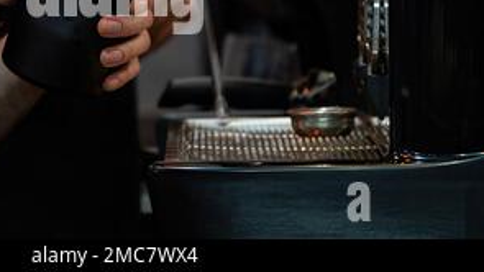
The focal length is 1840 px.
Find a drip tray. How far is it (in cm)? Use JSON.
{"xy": [271, 143], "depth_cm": 192.8}
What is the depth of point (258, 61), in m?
2.579
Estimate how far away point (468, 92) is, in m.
1.737
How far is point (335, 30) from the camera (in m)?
2.094
